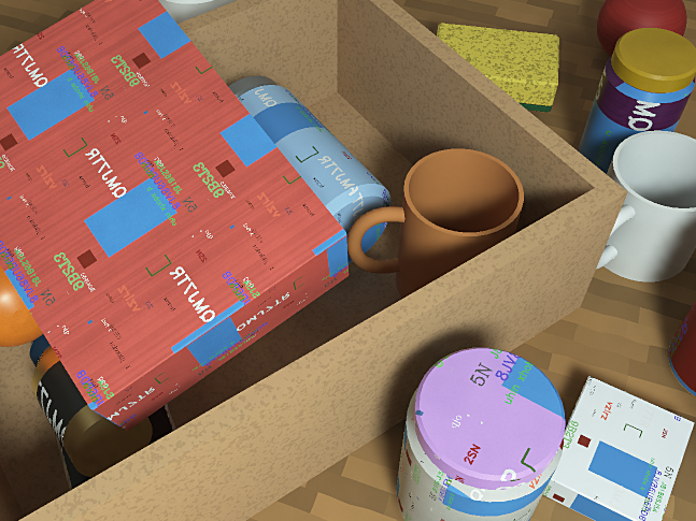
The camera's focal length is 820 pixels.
Give me the depth of the mug at [666, 182]. Answer: approximately 620mm
Given the box at [131, 201] and the jar at [639, 90], return the one closer to the camera. Answer: the box
Find the distance between the jar at [639, 90] and the mug at [666, 182]. Answer: approximately 79mm
How far is the spot at [167, 120] from the box at [131, 201]? Answer: approximately 51mm
